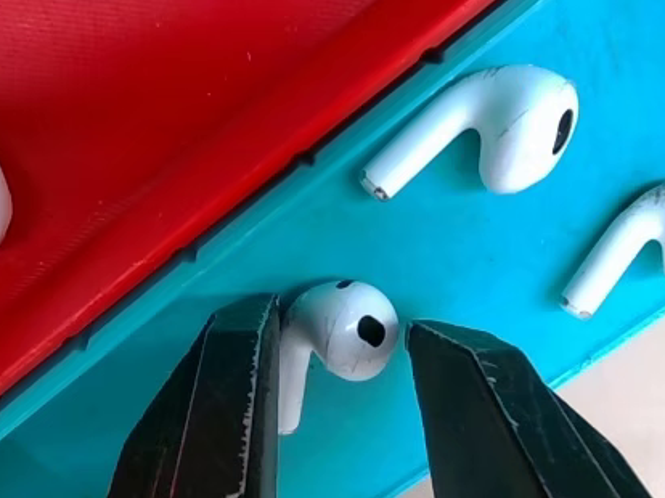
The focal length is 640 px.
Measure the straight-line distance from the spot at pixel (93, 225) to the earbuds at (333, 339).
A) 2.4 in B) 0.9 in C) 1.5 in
C
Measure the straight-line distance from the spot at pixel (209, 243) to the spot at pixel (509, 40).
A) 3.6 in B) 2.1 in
B
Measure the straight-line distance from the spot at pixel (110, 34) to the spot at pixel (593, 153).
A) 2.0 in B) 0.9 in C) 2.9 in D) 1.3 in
C
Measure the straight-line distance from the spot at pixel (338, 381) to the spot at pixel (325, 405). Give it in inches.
0.2 in.
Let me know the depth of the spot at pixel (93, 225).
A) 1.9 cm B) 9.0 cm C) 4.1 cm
B
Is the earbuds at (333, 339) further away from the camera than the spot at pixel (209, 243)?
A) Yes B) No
A
